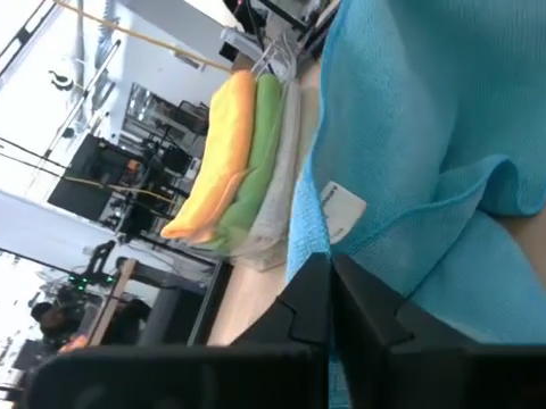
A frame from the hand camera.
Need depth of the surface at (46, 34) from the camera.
451.4 cm
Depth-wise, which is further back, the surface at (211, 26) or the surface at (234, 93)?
The surface at (211, 26)
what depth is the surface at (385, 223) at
17.0 cm
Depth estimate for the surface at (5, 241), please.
323.0 cm
